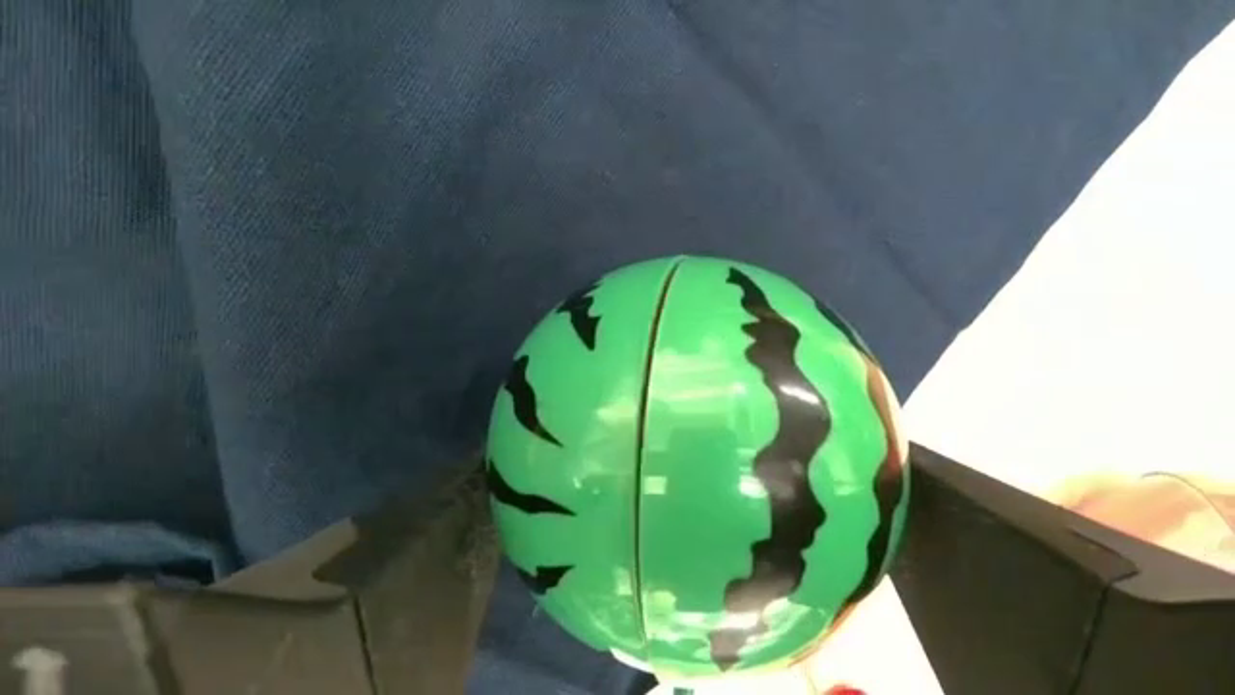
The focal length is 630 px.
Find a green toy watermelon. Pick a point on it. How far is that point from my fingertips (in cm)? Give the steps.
Where the fingertips would meet: pixel (681, 463), depth: about 11.0 cm
Green toy watermelon: pixel (697, 452), depth: about 7.1 cm
Ahead = object depth - fingertip depth = 7.1 - 11.0 = -3.9 cm
Right of the fingertips: about -0.2 cm
Down from the fingertips: about -0.8 cm
Total distance = sqrt(ahead^2 + right^2 + down^2) = sqrt((-3.9)^2 + (-0.2)^2 + (-0.8)^2) = 4.0 cm
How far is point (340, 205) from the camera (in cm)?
9.8
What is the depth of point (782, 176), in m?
0.12
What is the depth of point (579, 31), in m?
0.10
